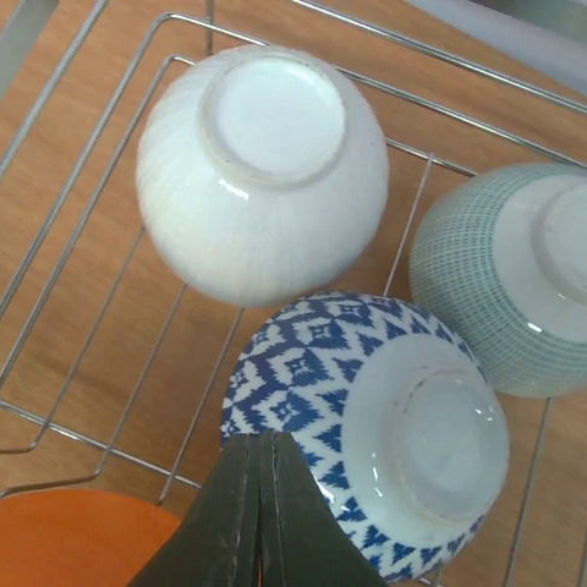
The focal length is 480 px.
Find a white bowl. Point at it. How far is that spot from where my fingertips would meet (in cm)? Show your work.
Where the fingertips would meet: pixel (260, 460), depth ~ 9.5 cm
White bowl: pixel (262, 174), depth ~ 16.9 cm
Forward = object depth - fingertip depth = 16.9 - 9.5 = 7.4 cm
Right of the fingertips ~ 0.1 cm
Down from the fingertips ~ -7.4 cm
Straight-line distance = sqrt(forward**2 + right**2 + down**2) = sqrt(7.4**2 + 0.1**2 + (-7.4)**2) = 10.5 cm
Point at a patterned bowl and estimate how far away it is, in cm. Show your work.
Position in the image: (380, 394)
Edge pixels: (265, 323), (485, 512)
Size in the image = sqrt((485 - 265)**2 + (512 - 323)**2) = 290 px
Physical size ~ 9.4 cm
Depth = focal length * physical size / size in the image = 480 * 9.4 / 290 = 15.6 cm
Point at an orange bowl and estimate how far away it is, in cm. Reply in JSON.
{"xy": [60, 537], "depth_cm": 13.3}
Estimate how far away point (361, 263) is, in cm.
25.8
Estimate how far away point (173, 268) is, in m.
0.201
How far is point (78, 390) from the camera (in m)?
0.237
